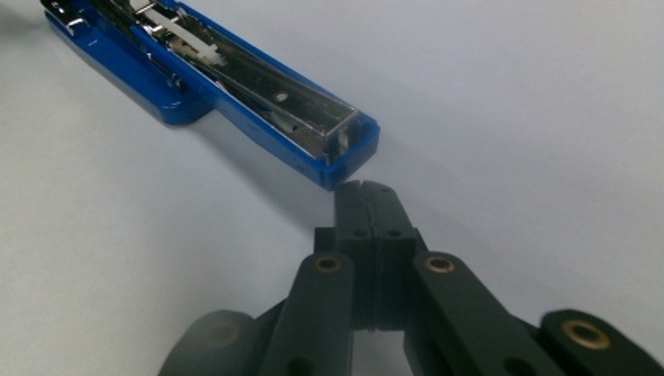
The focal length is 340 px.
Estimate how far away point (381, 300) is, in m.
0.077
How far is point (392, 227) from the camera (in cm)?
7.9
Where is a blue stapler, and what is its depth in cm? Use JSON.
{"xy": [190, 71], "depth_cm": 12.5}
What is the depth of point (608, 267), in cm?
11.2
